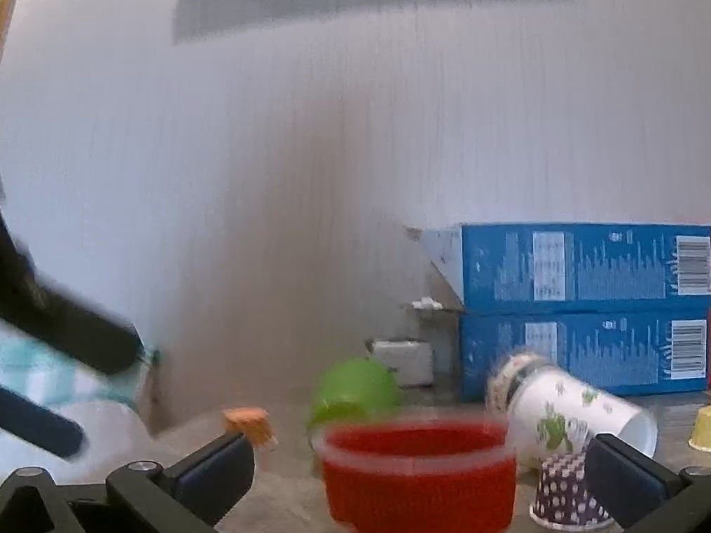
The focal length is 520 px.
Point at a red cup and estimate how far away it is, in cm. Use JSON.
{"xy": [419, 488], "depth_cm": 14.5}
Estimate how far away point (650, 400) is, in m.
0.545
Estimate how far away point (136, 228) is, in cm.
90.9
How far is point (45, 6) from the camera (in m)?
0.936
